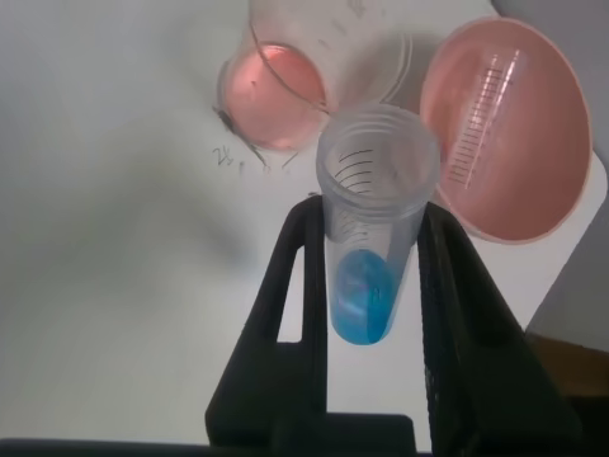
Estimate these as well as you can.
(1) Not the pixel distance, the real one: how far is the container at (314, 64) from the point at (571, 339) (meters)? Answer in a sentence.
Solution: My estimate is 0.751 m.
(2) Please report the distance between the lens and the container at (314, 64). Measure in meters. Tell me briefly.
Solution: Somewhere near 0.295 m.
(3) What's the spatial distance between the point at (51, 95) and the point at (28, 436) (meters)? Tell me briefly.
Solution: Roughly 0.191 m.
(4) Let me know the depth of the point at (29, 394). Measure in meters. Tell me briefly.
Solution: 0.238 m.
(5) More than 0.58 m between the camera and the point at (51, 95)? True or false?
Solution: false
